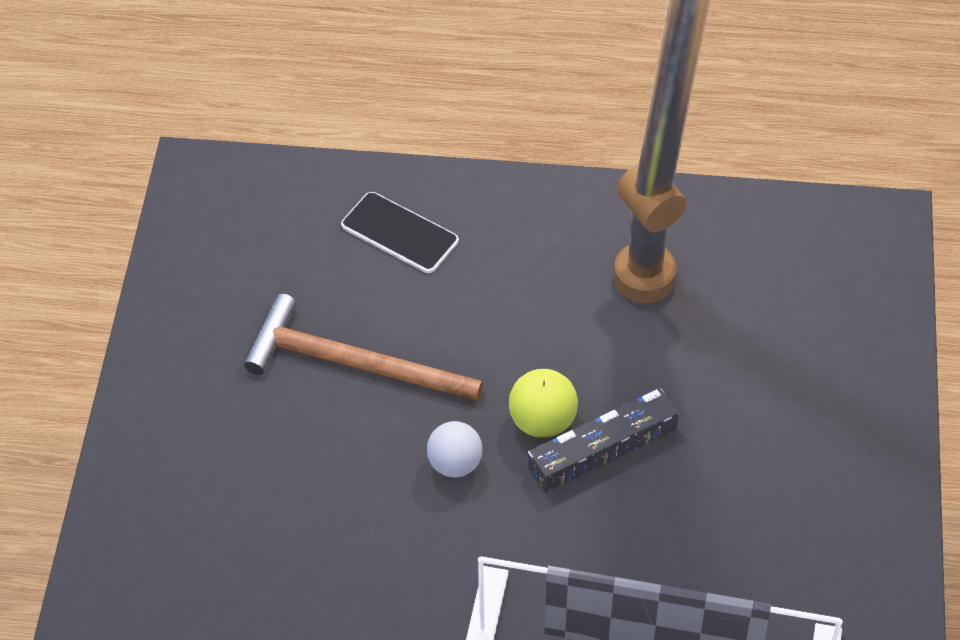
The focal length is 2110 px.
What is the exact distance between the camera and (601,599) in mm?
2286

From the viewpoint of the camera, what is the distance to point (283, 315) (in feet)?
8.723

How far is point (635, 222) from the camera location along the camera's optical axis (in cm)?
259.7

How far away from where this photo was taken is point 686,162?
376.1cm

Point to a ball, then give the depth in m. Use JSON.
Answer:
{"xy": [454, 449], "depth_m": 2.493}

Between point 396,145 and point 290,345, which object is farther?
point 396,145

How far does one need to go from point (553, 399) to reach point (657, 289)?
24.2 cm

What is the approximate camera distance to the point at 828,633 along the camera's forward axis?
2400mm

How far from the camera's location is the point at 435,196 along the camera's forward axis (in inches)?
110.27

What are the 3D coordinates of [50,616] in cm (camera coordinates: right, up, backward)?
(-49.6, -34.2, -243.8)

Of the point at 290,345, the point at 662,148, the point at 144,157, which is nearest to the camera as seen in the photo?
the point at 662,148

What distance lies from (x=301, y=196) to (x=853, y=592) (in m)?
0.899

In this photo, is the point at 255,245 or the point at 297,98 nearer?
the point at 255,245

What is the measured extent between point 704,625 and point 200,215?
920 millimetres

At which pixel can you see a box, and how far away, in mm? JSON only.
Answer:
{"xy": [602, 440], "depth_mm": 2527}

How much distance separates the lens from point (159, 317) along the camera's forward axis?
8.820ft

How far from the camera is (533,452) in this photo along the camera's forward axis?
2518 millimetres

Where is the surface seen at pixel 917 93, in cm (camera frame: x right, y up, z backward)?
(79.9, 41.3, -385.2)

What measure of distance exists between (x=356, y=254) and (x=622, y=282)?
1.149ft
